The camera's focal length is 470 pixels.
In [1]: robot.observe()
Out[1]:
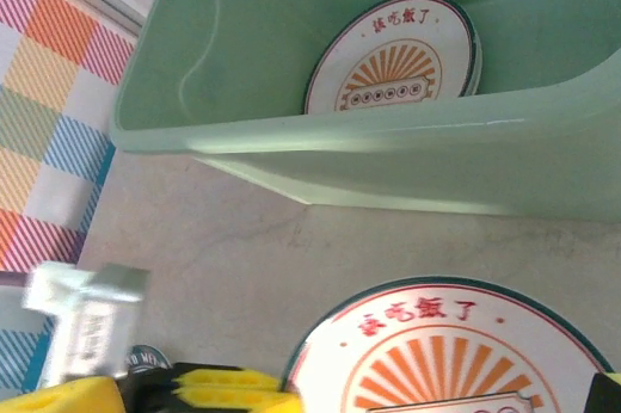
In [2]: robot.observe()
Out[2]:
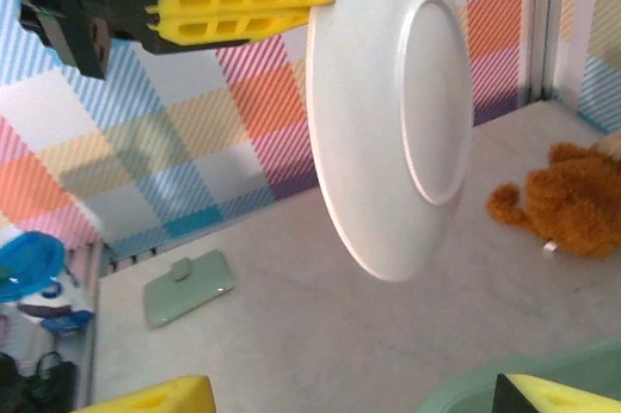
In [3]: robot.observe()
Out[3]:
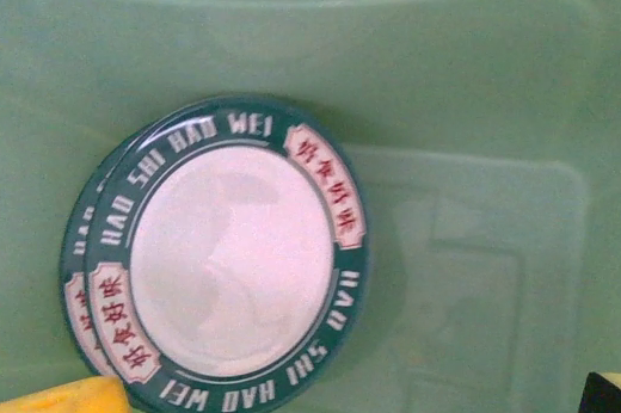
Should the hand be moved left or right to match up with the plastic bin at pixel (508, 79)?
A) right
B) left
A
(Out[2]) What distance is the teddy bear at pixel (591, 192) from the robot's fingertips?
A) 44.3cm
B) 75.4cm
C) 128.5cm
A
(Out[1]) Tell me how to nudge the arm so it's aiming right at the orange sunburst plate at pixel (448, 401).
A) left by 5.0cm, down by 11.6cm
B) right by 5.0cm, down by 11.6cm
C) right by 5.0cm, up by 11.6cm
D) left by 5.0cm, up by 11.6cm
B
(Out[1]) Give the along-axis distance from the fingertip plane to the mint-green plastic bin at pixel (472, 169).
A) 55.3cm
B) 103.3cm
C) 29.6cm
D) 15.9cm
D
